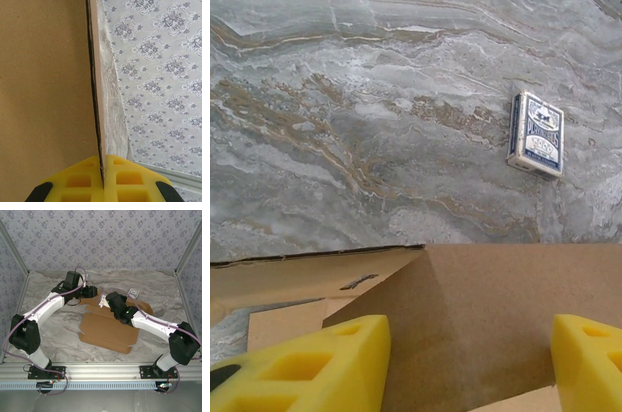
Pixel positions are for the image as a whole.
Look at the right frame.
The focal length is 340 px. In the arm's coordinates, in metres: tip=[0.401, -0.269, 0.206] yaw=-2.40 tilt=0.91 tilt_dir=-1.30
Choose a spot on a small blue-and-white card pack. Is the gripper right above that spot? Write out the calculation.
Small blue-and-white card pack: at (536, 135)
Going straight down, the gripper lands at: (470, 333)
Error right in the image ≈ 0.179 m
Error up in the image ≈ 0.202 m
Image right, in the arm's axes = (cos(yaw), sin(yaw)) = (cos(-2.40), sin(-2.40)) = (-0.737, -0.675)
Image up, in the arm's axes = (-sin(yaw), cos(yaw)) = (0.675, -0.737)
Move = error right · image right + error up · image up = 0.179 · (-0.737, -0.675) + 0.202 · (0.675, -0.737) = (0.004, -0.270) m
Goal = tip + move = (0.401, -0.269) + (0.004, -0.270) = (0.405, -0.539) m
Length of the move = √(0.004² + (-0.270)²) = 0.270 m
Lined up (within 0.02 m)? 0.270 ≥ 0.02, so no
